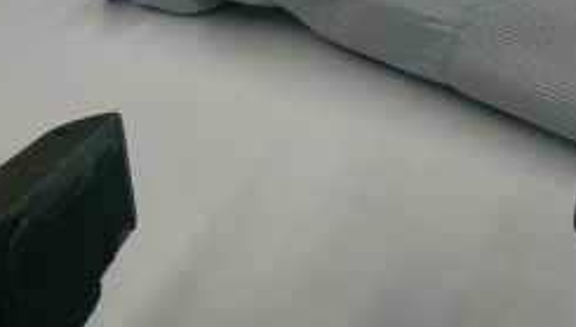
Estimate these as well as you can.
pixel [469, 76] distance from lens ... 159 mm
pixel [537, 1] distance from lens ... 149 mm
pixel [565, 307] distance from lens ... 125 mm
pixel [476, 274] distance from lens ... 136 mm
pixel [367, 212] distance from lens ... 158 mm
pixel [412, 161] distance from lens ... 167 mm
